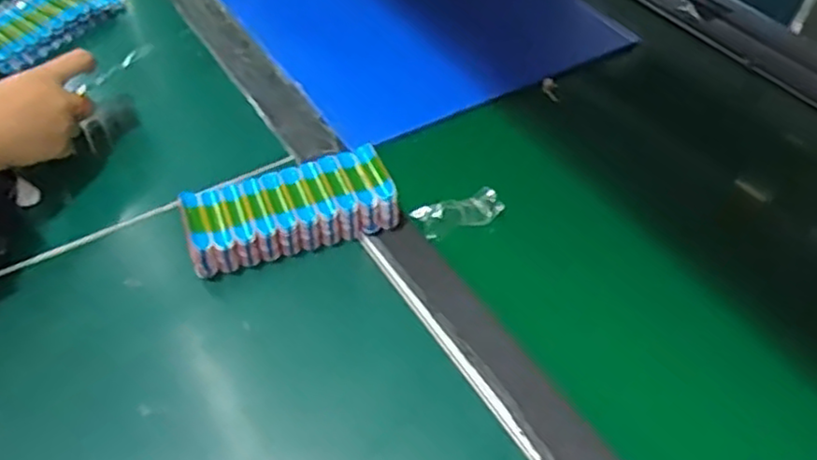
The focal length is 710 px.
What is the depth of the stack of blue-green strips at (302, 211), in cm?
53.5
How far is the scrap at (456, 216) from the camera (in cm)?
54.7
